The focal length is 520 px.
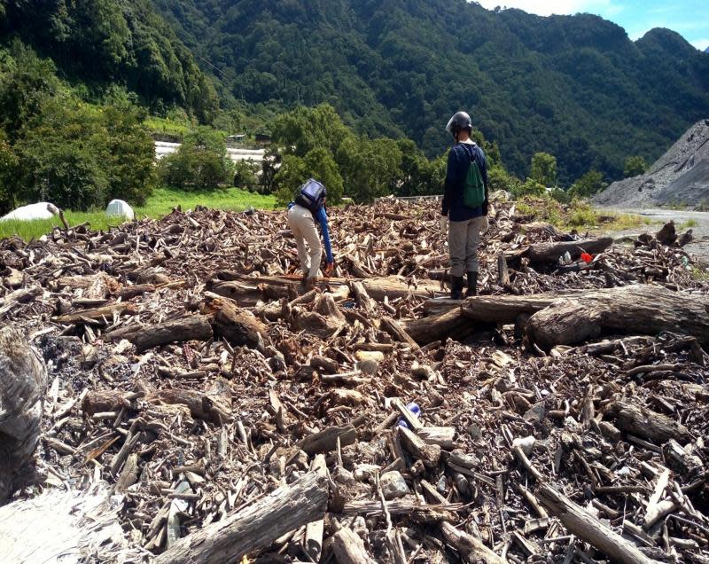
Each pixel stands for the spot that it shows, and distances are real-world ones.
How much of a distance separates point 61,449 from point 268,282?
10.4ft

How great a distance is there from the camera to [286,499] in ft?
9.70

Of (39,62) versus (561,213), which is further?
(39,62)

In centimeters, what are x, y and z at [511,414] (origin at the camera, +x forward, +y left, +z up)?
(387, -116, -98)

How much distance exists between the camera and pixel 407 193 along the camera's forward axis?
5206 cm

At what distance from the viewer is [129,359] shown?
196 inches

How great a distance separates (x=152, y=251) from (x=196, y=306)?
2.90m

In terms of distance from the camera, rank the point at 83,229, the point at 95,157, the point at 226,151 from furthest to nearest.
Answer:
the point at 226,151
the point at 95,157
the point at 83,229

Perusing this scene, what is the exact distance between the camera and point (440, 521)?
3131 mm

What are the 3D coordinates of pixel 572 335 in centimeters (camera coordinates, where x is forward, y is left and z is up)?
(483, -201, -49)

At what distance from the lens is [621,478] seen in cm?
339

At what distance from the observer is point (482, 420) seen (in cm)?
387

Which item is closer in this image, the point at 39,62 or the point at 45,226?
the point at 45,226

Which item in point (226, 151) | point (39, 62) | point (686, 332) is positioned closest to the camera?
point (686, 332)

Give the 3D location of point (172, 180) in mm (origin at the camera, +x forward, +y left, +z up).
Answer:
(45688, 15881, 8849)

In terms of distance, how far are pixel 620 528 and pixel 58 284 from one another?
258 inches

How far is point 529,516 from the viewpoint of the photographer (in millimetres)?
3213

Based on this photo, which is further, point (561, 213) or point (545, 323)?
point (561, 213)

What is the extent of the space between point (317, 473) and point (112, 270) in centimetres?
559

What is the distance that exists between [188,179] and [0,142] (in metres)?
20.7

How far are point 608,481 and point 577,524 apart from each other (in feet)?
1.98

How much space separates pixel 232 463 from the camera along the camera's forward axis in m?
3.63

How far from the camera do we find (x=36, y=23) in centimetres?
6725
